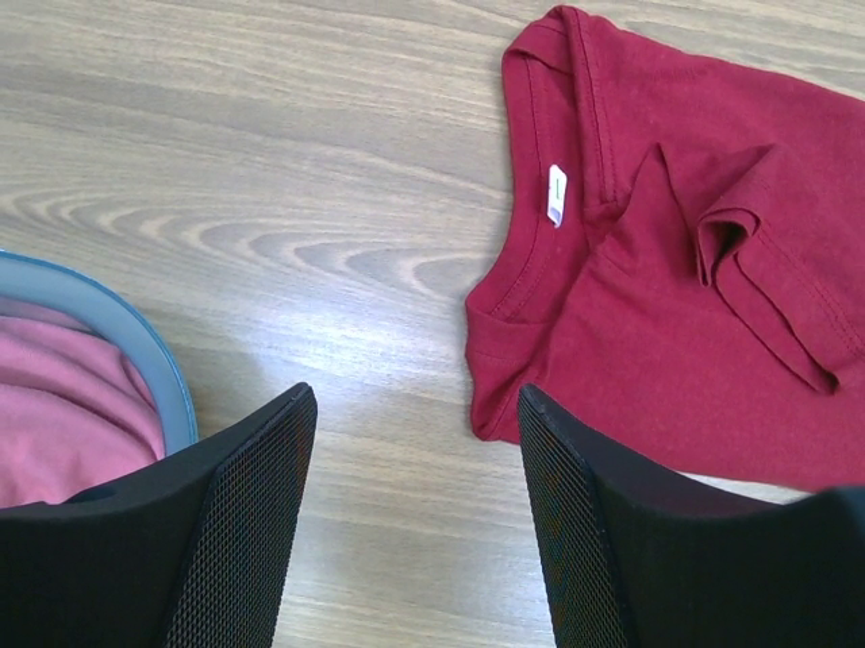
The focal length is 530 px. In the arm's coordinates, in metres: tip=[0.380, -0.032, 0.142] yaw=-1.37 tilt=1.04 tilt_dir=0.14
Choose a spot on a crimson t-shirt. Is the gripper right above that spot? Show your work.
Crimson t-shirt: pixel (689, 307)
Going straight down, the gripper lands at: (402, 405)
Offset right in the image ≈ 0.152 m
Offset up in the image ≈ 0.052 m
Image right, in the arm's axes = (cos(yaw), sin(yaw)) = (cos(-1.37), sin(-1.37)) = (0.199, -0.980)
Image up, in the arm's axes = (-sin(yaw), cos(yaw)) = (0.980, 0.199)
Move = offset right × image right + offset up × image up = 0.152 × (0.199, -0.980) + 0.052 × (0.980, 0.199) = (0.081, -0.139) m
New position = tip + move = (0.380, -0.032) + (0.081, -0.139) = (0.461, -0.171) m
Distance to move = √(0.081² + (-0.139)²) = 0.161 m
Lined up (within 0.02 m)? 0.161 ≥ 0.02, so no
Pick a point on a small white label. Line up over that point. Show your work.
Small white label: pixel (557, 176)
Going straight down, the gripper lands at: (402, 405)
Offset right in the image ≈ 0.080 m
Offset up in the image ≈ 0.119 m
Image right, in the arm's axes = (cos(yaw), sin(yaw)) = (cos(-1.37), sin(-1.37)) = (0.199, -0.980)
Image up, in the arm's axes = (-sin(yaw), cos(yaw)) = (0.980, 0.199)
Move = offset right × image right + offset up × image up = 0.080 × (0.199, -0.980) + 0.119 × (0.980, 0.199) = (0.133, -0.055) m
New position = tip + move = (0.380, -0.032) + (0.133, -0.055) = (0.513, -0.087) m
Distance to move = √(0.133² + (-0.055)²) = 0.144 m
Already lined up (within 0.02 m)? 0.144 ≥ 0.02, so no
